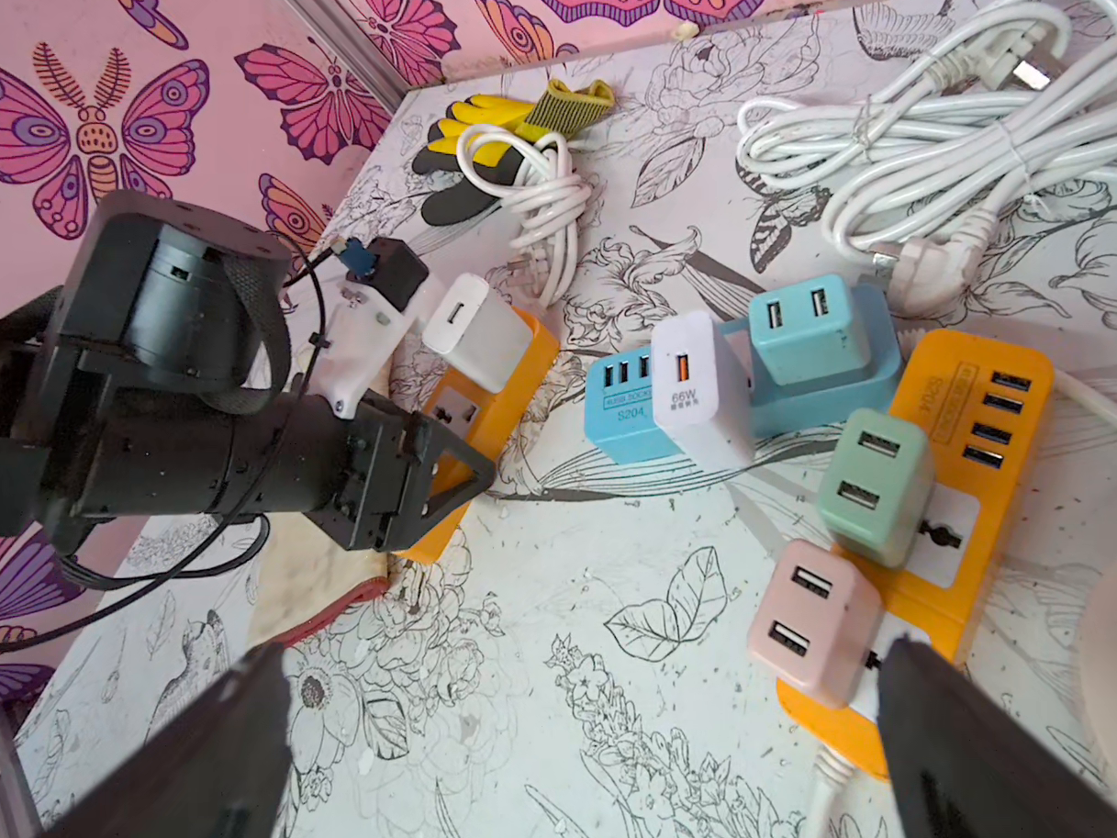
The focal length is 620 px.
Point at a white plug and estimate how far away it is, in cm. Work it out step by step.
Pixel: (474, 330)
Edge pixels: (439, 301), (520, 360)
Span in the image = sqrt((520 - 439)**2 + (360 - 301)**2) = 100 px
Actual span ~ 6.0 cm
Distance = focal length * actual span / span in the image = 620 * 6.0 / 100 = 37.2 cm
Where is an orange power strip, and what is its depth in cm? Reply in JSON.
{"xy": [976, 384], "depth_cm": 24.6}
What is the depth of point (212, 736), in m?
0.078
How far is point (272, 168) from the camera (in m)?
0.727
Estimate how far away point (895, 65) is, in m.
0.382
